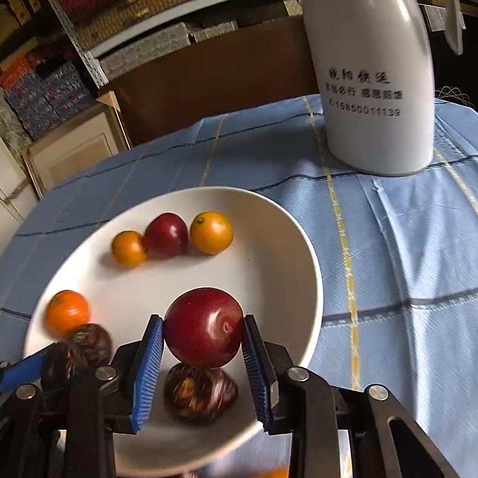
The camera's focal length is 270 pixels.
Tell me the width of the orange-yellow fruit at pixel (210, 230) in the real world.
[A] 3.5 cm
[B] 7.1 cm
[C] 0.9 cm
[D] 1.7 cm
[A] 3.5 cm

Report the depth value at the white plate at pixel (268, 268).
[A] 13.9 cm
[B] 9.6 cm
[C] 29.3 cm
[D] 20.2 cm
[D] 20.2 cm

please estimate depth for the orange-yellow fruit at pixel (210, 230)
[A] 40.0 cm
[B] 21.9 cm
[B] 21.9 cm

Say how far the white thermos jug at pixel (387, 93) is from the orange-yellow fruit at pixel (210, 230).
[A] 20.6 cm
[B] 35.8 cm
[A] 20.6 cm

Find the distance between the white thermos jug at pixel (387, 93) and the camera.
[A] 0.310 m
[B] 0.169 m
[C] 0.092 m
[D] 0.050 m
[B] 0.169 m

